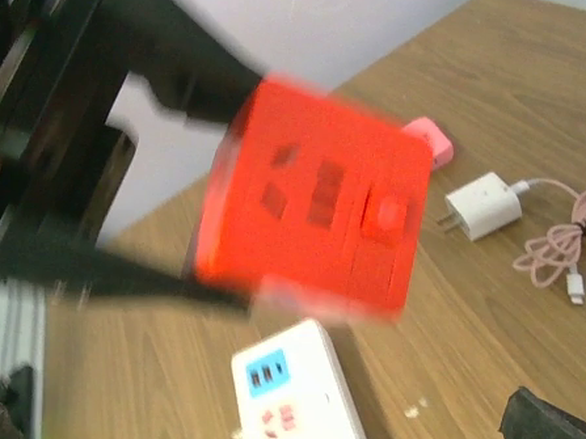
How far away does the cube at 319,207 sit from the point where this was shot (cm)? Reply in plain English. Not visible? Then just say 'can't see it'. Answer: It's 14.9 cm away.
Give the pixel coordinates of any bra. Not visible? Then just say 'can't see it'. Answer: can't see it
